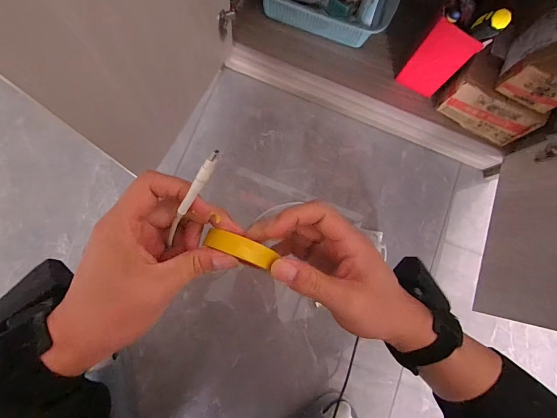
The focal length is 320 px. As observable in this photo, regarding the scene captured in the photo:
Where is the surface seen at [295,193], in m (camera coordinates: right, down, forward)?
(0.036, -0.033, 0.692)

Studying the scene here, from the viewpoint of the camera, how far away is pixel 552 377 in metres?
0.69

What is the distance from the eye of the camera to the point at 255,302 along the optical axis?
654mm

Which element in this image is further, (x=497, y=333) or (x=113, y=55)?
(x=497, y=333)

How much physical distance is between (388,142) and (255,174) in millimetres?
317

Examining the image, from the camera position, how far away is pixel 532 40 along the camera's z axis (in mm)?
510

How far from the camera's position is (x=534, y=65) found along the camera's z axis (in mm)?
485

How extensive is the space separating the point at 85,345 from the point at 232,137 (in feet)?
1.80

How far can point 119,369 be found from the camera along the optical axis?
0.59 meters

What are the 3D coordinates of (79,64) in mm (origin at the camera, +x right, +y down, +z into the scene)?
(-187, -136, 295)

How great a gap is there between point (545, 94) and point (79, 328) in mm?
689

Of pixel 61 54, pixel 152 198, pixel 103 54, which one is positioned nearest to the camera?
pixel 152 198

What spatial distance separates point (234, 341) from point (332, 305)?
1.489 feet

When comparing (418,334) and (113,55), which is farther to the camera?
(113,55)

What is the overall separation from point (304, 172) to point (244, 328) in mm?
354

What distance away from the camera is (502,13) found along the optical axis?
0.42 meters

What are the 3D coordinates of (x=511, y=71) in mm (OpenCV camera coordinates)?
(379, -224, 520)

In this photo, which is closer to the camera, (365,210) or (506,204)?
(506,204)

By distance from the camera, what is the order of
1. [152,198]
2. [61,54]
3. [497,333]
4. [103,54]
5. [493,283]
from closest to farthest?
[152,198]
[61,54]
[103,54]
[493,283]
[497,333]

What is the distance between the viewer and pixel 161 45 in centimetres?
40.3

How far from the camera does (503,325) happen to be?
70.0 centimetres

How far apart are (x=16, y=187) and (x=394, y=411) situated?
2.936 ft

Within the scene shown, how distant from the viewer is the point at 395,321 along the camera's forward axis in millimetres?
266
